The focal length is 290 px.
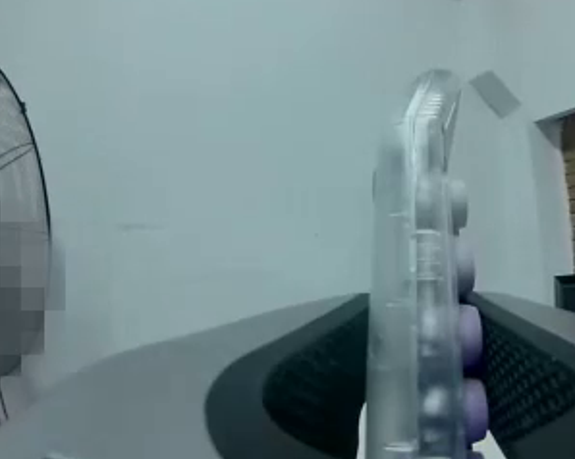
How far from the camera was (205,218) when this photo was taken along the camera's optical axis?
3.423 ft

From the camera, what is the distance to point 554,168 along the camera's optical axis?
36.68 inches

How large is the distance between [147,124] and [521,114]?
1524 mm

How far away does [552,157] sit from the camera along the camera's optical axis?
36.64 inches

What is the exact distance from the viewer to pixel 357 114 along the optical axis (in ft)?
3.431

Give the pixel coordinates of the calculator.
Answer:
[421,340]

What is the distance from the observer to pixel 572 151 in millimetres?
856

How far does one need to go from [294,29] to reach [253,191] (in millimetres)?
650

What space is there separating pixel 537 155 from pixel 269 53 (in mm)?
1238

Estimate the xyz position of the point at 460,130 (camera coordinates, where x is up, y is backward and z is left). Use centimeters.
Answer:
(42.2, -106.7, -73.3)

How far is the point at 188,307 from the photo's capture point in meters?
1.054

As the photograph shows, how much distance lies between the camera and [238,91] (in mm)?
1028

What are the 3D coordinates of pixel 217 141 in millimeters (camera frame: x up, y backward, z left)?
(287, -1033, 251)

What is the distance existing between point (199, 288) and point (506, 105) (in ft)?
4.791

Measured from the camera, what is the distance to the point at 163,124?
1024 mm
